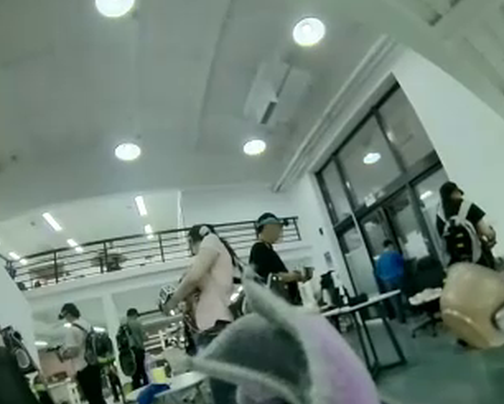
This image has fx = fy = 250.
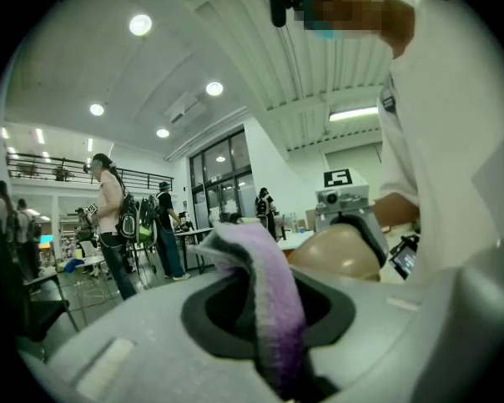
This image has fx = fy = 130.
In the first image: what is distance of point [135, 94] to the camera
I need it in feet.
16.5
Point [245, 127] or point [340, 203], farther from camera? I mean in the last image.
point [245, 127]
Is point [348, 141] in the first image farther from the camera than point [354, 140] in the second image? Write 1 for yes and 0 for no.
1
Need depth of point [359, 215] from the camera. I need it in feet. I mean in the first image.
17.4
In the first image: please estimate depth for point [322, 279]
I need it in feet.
18.1
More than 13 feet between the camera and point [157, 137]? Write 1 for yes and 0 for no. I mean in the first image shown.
1
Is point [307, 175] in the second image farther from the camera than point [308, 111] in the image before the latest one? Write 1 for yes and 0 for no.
0
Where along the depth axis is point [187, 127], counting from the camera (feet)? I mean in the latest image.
15.9
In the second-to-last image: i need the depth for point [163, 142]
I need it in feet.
20.6
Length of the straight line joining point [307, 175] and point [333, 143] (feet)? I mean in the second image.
4.0
